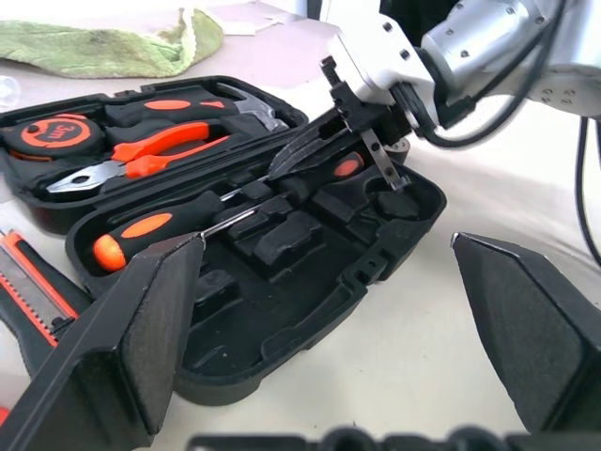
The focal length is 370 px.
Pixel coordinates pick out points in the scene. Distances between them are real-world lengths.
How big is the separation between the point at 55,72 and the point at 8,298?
32.3 centimetres

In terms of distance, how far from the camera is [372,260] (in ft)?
0.735

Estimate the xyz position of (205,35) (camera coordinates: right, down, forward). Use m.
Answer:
(-0.134, -0.266, 0.510)

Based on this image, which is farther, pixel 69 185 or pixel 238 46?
pixel 238 46

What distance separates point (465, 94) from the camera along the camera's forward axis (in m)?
0.231

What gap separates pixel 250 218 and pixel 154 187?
0.067 m

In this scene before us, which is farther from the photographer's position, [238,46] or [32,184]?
[238,46]

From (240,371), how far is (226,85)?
0.316 metres

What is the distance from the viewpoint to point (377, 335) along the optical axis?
216 mm

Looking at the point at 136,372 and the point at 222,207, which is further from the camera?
the point at 222,207

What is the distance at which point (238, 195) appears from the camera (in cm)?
25.4

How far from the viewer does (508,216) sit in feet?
1.067

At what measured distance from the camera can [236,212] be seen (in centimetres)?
24.0

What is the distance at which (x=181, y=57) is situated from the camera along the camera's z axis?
46.1 cm

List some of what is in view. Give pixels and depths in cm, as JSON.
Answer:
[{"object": "case", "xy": [310, 309], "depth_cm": 20.5}]

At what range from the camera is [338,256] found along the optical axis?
0.240m

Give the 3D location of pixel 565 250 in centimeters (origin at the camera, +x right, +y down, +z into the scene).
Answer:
(21.6, 1.9, 30.0)

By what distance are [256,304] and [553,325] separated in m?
0.156
